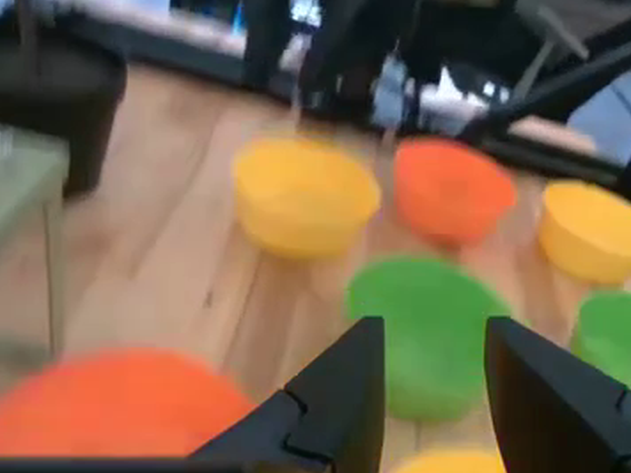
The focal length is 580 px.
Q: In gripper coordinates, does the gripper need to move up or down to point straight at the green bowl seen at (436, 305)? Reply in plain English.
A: To aim directly at the green bowl seen at (436, 305), the end effector must shift, in its own frame, down.
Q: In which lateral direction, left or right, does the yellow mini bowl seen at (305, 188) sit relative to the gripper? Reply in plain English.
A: The yellow mini bowl seen at (305, 188) lies to the gripper's left.
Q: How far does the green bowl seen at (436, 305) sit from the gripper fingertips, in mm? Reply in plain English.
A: The Euclidean distance from the gripper fingertips to the green bowl seen at (436, 305) is 318 mm.
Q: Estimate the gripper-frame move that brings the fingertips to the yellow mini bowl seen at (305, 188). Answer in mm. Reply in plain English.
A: The hand-frame displacement from the fingertips to the yellow mini bowl seen at (305, 188) is 83 mm to the left, 69 mm down and 395 mm forward.
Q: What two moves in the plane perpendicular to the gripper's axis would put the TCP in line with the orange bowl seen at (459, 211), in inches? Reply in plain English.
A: To line the gripper up with the orange bowl seen at (459, 211) in its own frame, it should move 2.0 in to the right and 3.4 in down.
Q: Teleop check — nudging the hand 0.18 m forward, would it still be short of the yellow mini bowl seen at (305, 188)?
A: Yes
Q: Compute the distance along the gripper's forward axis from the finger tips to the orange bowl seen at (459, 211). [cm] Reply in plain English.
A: Depth-wise, along the approach, the orange bowl seen at (459, 211) lies in front of the fingers by 38.3 cm.
